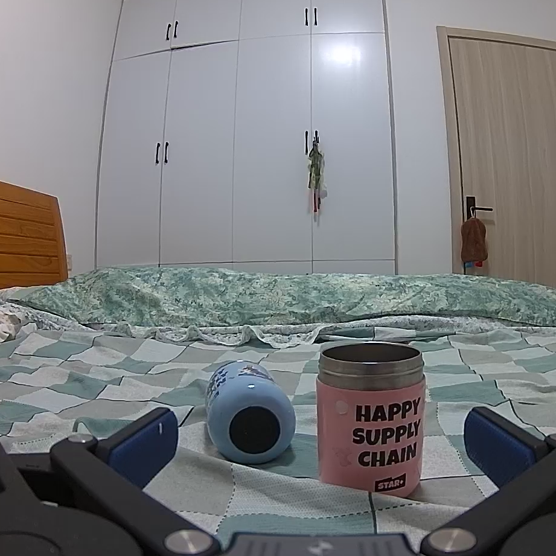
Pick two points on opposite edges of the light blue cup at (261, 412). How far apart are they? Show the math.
True size ≈ 7.9 cm
Edge pixels: (207, 412), (294, 412)
Size in the image = 294 - 207 = 87 px
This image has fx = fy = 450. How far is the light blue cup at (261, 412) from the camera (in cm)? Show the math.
Depth = focal length · true size / size in the image = 450 · 7.9 / 87 = 40.9 cm
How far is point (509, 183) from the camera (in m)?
2.311
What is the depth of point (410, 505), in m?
0.271
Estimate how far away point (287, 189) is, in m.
2.375
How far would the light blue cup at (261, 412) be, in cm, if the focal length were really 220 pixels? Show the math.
Depth = focal length · true size / size in the image = 220 · 7.9 / 87 = 20.0 cm
